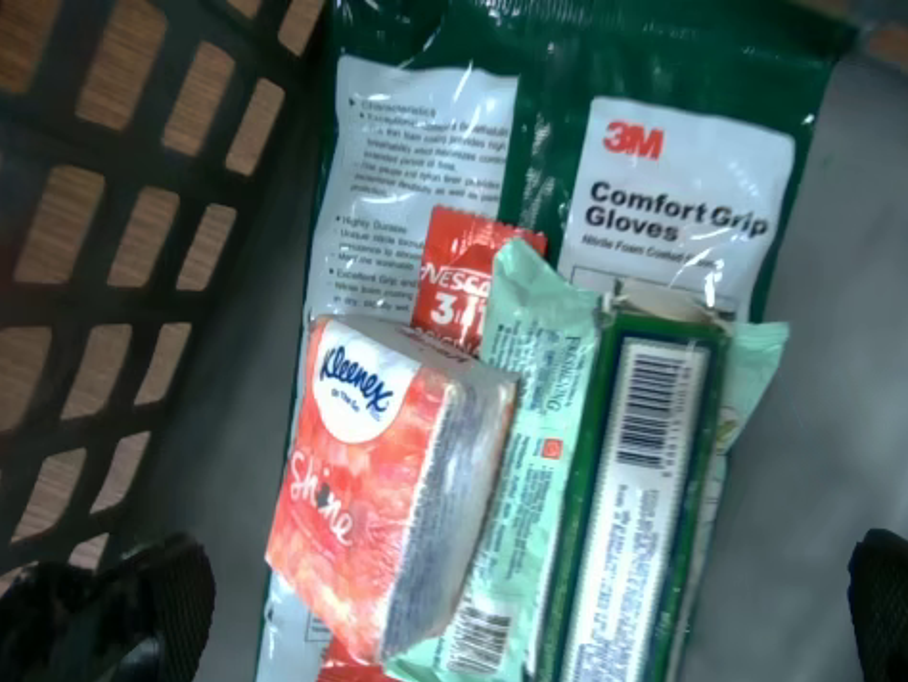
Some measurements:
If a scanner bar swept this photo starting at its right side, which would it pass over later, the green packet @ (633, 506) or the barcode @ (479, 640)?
the barcode
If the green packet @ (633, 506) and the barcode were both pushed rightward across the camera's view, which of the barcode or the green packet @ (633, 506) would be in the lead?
the green packet
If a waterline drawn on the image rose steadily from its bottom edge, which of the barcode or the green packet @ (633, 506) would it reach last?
the green packet
